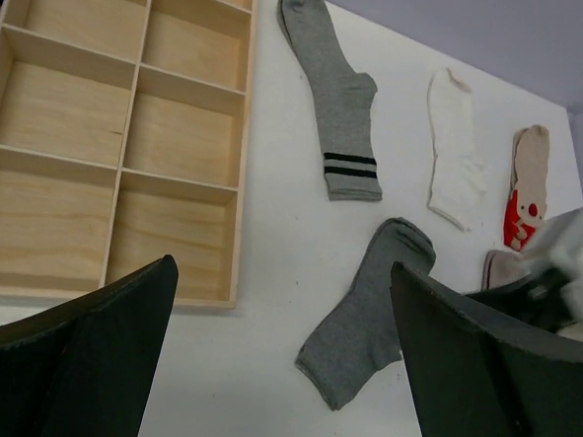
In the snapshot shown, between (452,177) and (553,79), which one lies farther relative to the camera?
(553,79)

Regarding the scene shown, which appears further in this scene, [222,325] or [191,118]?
[191,118]

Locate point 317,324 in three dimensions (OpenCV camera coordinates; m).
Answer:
(0.029, 0.119, 0.432)

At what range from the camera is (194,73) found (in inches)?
17.41

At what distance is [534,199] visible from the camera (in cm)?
63.3

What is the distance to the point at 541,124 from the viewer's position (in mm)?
725

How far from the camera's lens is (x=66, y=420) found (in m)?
0.081

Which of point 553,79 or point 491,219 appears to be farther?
point 553,79

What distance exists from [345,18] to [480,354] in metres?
0.592

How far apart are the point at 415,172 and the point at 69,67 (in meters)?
0.439

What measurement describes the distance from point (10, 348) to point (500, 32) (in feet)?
2.388

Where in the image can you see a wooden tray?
[131,171]

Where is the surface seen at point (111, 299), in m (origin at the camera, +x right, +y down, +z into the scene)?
(-0.047, 0.021, 0.101)

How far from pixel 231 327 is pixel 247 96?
0.241m

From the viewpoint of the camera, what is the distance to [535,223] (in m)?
0.619

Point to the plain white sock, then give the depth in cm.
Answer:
(455, 146), 59.4 cm

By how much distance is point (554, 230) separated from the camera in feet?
0.664

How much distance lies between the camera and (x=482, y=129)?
642 millimetres

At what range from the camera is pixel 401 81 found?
1.920ft
